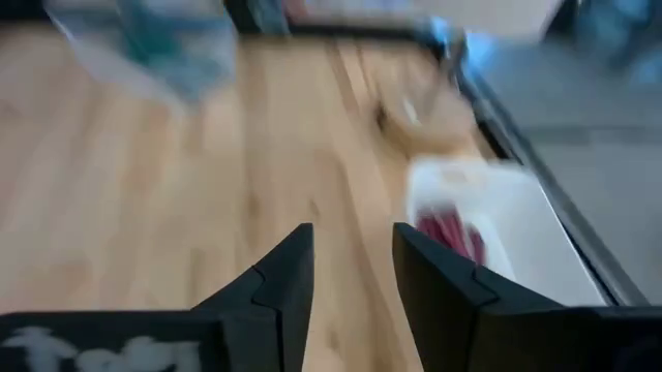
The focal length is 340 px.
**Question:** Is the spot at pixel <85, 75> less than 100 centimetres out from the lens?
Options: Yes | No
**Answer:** Yes

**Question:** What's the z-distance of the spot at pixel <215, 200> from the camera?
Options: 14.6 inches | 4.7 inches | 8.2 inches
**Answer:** 14.6 inches

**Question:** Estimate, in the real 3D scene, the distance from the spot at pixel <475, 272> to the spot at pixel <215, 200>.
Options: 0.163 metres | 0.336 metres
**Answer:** 0.336 metres

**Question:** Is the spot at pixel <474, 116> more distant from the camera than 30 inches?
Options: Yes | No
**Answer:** No

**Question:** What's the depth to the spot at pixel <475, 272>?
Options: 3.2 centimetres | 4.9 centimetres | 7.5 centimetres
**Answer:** 7.5 centimetres

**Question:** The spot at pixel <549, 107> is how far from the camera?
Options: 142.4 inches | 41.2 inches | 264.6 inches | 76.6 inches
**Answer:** 76.6 inches

